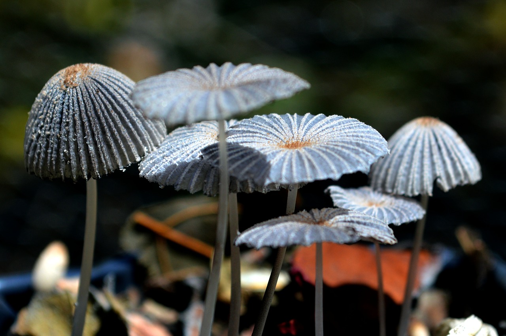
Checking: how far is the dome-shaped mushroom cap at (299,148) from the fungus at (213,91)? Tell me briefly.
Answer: My estimate is 1.1 cm.
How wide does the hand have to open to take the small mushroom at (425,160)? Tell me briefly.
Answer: Around 1.2 cm, I'd say.
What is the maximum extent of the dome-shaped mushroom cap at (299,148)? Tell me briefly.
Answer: Estimated 1.8 cm.
